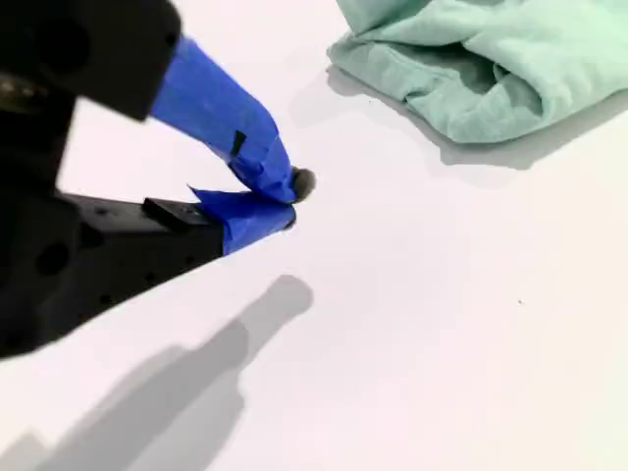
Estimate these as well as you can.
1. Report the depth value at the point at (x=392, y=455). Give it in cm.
Approximately 11.8 centimeters.
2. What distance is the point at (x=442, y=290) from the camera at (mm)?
Approximately 150 millimeters.
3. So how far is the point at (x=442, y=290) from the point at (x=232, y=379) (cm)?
Approximately 8.2 centimeters.
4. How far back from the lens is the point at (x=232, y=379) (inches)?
Approximately 6.0 inches.
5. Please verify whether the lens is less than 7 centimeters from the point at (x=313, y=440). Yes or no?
No.
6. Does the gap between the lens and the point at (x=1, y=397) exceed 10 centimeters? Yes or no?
Yes.
